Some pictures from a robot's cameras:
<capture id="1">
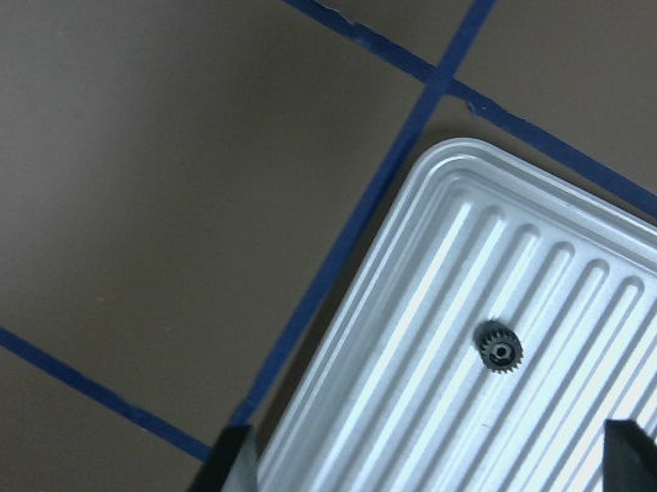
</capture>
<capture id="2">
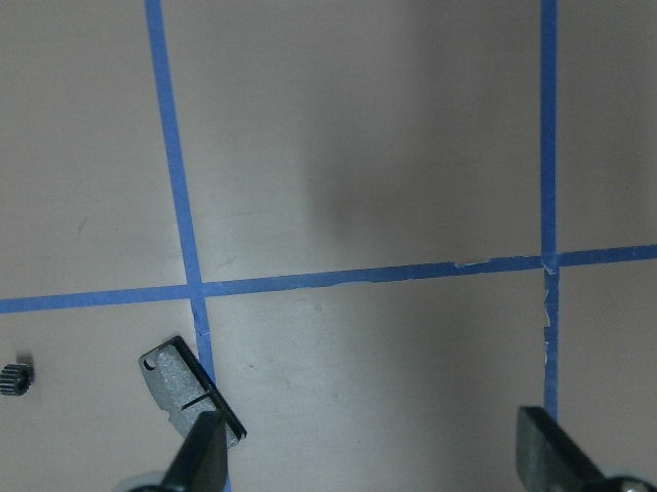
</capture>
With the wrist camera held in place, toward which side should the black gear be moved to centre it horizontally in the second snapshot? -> Right
